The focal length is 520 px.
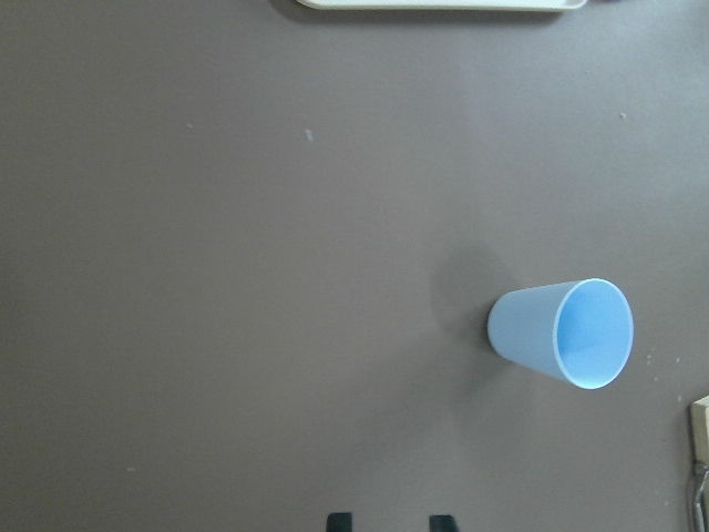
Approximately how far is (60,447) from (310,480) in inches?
6.13

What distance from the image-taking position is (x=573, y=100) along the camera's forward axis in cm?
46.8

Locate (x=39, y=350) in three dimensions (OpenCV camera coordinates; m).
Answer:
(-0.177, 0.046, 0.289)

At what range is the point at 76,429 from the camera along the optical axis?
0.968 feet

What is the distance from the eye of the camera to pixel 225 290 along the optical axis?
1.093 feet

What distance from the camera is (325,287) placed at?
36.2 centimetres

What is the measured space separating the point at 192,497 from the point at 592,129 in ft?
1.472

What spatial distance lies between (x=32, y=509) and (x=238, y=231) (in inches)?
7.72

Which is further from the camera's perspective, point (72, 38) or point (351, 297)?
point (351, 297)

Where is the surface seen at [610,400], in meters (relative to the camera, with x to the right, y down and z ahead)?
(0.236, 0.121, 0.475)

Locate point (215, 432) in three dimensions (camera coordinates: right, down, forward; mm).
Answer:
(-89, 104, 327)

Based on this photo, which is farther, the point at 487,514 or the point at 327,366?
the point at 487,514

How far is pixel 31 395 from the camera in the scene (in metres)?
0.286

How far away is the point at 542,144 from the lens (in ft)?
1.480

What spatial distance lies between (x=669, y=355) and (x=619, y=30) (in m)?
0.323

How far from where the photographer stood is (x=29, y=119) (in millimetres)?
291

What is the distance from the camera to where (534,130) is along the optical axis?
0.448 meters

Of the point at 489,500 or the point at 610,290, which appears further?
the point at 489,500

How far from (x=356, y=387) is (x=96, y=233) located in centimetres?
19.7

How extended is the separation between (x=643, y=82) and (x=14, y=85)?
1.746 ft

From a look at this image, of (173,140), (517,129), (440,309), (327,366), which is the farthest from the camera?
(517,129)

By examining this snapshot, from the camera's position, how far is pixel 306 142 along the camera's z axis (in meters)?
0.360

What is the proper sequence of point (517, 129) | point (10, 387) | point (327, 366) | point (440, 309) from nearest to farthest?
point (10, 387) < point (327, 366) < point (440, 309) < point (517, 129)
